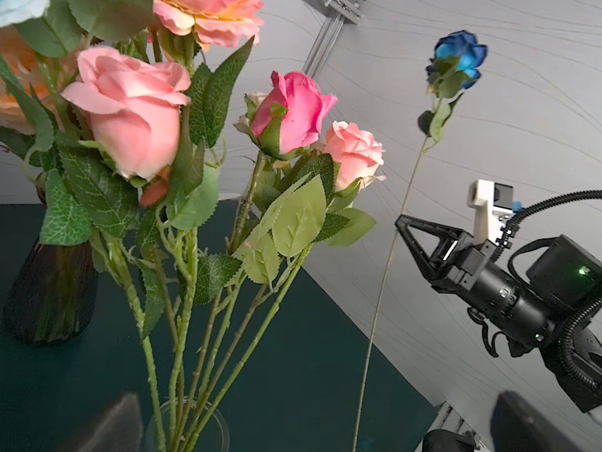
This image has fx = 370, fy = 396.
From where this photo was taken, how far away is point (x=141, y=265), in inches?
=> 8 inches.
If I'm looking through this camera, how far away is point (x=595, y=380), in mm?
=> 386 millimetres.
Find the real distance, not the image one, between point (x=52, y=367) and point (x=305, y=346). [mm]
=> 422 millimetres.
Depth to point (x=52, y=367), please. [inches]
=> 20 inches.
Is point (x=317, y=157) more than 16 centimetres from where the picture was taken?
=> Yes.
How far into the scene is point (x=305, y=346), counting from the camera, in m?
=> 0.76 metres.
